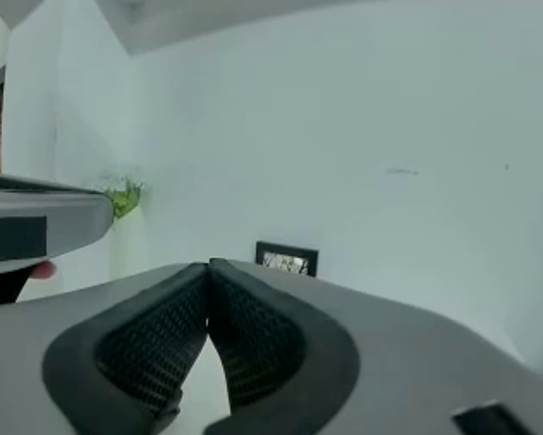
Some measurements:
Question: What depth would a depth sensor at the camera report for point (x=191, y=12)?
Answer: About 42.3 cm

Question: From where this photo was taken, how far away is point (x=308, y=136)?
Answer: About 43.3 cm

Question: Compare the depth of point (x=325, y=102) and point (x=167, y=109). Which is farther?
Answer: Point (x=167, y=109)

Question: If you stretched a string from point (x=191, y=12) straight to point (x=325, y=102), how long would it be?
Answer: About 35.9 cm

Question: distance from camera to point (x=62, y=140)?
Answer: About 39.0 cm

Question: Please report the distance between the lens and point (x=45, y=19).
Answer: About 33.3 cm

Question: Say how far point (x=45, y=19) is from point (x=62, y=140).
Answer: About 32.6 cm

